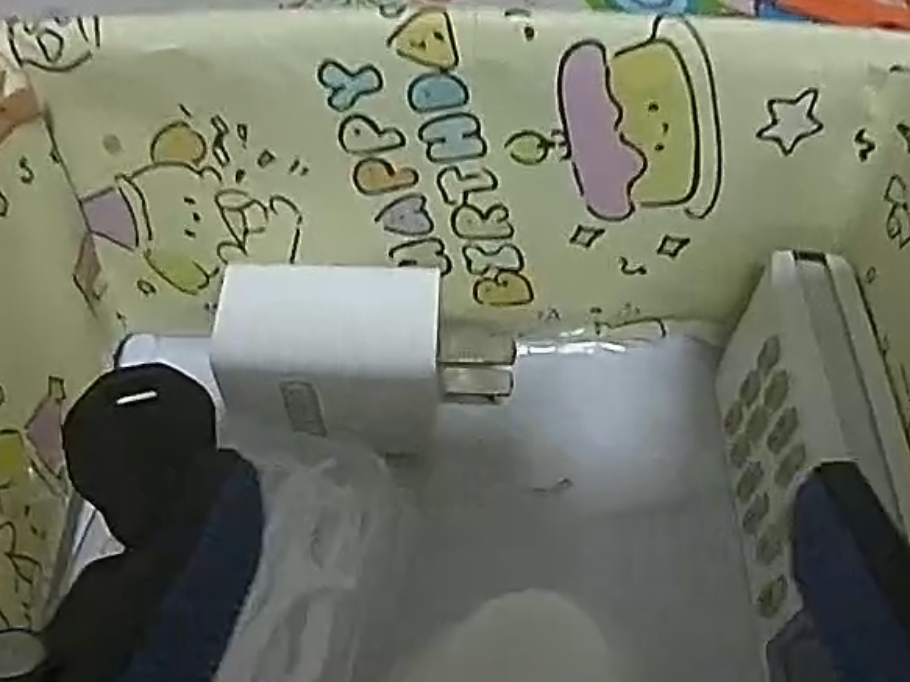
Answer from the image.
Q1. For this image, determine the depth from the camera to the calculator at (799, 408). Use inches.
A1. 6.9

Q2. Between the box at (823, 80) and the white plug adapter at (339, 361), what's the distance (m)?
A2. 0.108

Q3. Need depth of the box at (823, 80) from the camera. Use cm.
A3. 17.8

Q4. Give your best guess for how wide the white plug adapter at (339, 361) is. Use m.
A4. 0.035

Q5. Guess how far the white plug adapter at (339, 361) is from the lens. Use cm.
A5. 18.1

